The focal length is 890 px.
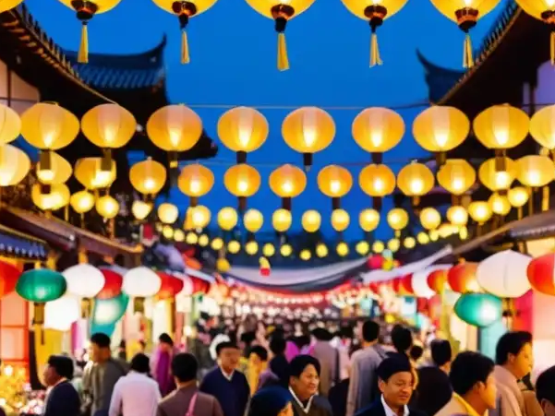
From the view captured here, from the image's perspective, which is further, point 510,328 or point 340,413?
point 510,328

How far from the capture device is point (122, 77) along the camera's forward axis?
1008 inches

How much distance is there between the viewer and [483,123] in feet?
36.7

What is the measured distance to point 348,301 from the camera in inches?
2130

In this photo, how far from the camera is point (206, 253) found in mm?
58719

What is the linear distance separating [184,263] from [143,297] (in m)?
21.9

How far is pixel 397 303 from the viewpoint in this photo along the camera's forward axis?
34.0 m

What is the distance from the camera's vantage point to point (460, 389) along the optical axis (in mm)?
6014

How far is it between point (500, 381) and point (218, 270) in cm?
2834

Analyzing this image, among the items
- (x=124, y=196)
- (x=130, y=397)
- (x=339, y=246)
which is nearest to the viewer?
(x=130, y=397)

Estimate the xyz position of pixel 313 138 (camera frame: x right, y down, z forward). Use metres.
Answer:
(0.46, -0.88, 11.42)

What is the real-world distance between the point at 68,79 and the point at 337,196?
7.47 meters

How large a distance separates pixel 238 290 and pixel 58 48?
24.4 m

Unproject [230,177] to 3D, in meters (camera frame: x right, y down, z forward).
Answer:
(-0.77, -0.50, 14.83)

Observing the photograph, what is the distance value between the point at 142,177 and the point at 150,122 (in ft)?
9.83

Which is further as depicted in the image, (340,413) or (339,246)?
(339,246)

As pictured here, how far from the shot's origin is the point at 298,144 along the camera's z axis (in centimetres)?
1156

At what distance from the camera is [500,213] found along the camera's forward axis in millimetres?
17297

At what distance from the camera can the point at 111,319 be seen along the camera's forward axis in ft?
53.9

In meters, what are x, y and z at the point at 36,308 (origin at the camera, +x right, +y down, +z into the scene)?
(-3.52, 1.48, 13.30)

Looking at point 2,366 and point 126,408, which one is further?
point 2,366

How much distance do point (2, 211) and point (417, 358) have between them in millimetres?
9203

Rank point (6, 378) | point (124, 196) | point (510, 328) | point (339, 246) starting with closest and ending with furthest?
point (6, 378) → point (510, 328) → point (124, 196) → point (339, 246)
